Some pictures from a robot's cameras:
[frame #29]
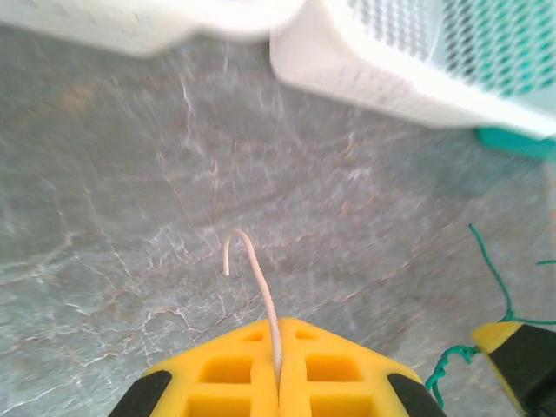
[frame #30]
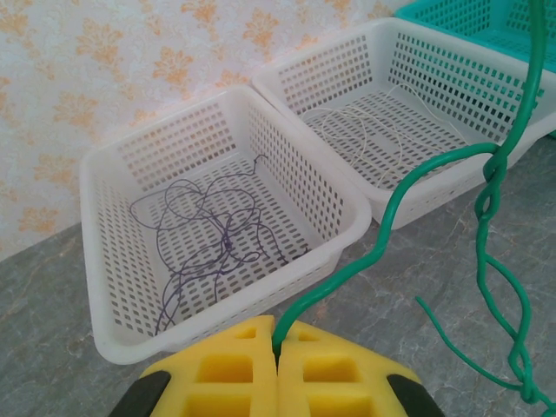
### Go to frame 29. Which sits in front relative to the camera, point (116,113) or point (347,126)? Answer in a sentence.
Point (116,113) is the nearer one.

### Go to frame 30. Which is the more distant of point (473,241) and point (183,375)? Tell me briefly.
point (473,241)

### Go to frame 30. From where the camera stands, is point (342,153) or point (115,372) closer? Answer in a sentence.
Point (115,372) is in front.

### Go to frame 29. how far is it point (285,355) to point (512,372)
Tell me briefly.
~23.8 cm

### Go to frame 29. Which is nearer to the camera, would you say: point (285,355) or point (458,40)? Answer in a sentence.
That's point (285,355).

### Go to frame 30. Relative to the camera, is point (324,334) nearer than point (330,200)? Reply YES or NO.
YES

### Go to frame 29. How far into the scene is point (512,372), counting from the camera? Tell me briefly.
Roughly 22.9 cm.

